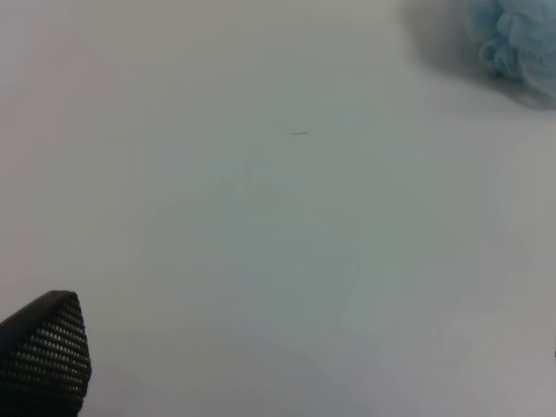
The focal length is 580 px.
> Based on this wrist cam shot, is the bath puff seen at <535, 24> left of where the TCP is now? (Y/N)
N.
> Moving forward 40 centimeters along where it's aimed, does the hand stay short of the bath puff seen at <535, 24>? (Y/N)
N.
